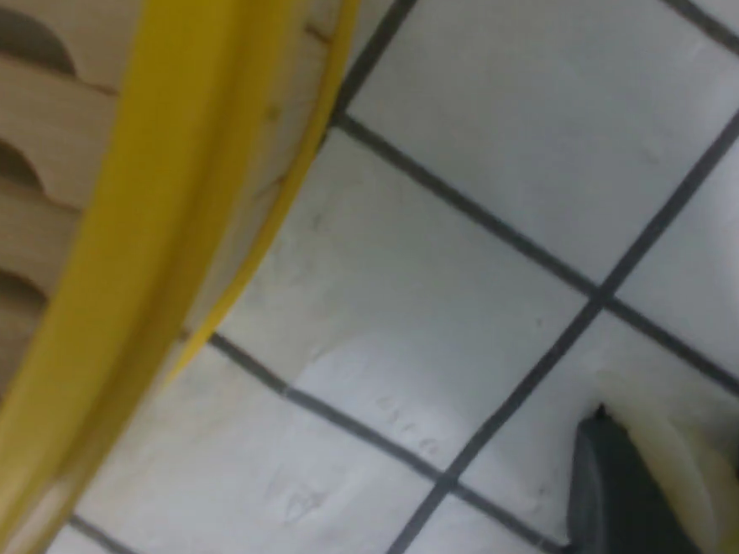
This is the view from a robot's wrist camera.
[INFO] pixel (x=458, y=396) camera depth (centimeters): 12.5
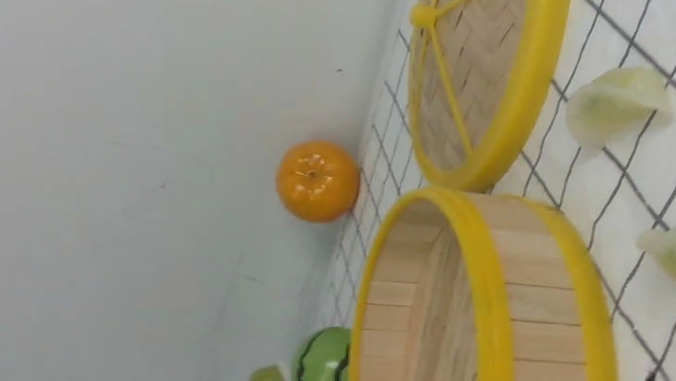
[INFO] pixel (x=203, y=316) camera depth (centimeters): 95.5
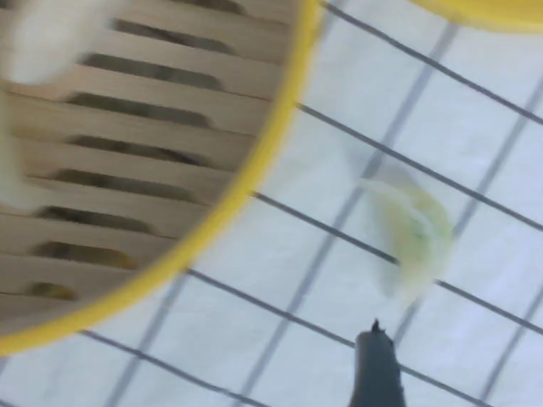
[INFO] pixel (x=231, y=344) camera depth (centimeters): 26.9
